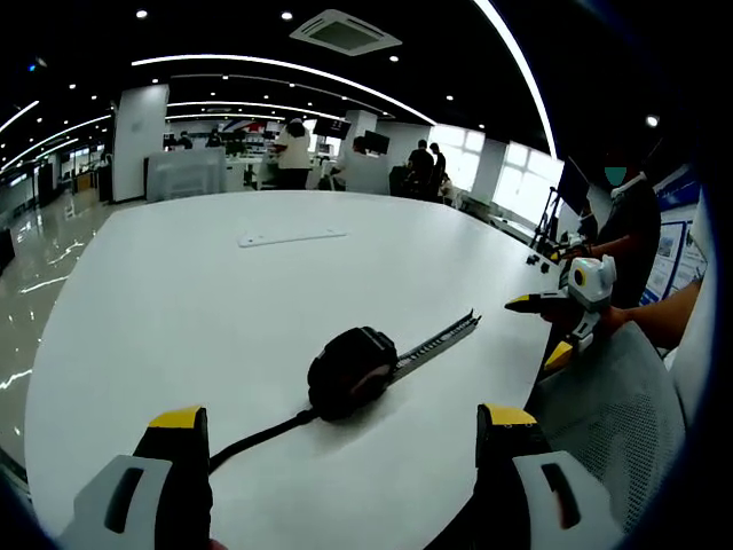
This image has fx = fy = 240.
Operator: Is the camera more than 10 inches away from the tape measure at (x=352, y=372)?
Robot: no
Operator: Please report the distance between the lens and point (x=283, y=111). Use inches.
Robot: 206.4 inches
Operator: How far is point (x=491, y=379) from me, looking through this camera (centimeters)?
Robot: 29.2 centimeters
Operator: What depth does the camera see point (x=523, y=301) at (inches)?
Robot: 13.0 inches
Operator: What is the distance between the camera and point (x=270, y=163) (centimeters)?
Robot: 281.6 centimeters
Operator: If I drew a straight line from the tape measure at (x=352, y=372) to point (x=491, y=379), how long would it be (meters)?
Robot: 0.232 meters
